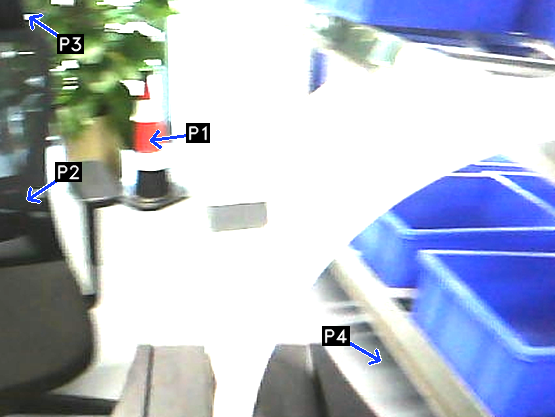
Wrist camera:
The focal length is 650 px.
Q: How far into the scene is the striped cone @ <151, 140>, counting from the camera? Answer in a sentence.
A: Its depth is about 8.3 ft.
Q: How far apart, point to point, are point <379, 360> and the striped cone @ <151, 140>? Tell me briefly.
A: Estimated: 4.2 ft.
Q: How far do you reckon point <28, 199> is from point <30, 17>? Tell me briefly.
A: Close to 1.3 ft.
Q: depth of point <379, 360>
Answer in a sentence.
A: It's roughly 5.7 ft from the lens.
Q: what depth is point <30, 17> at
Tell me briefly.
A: About 4.5 ft from the camera.
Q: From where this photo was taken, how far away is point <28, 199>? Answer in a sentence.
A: That's 4.7 ft.
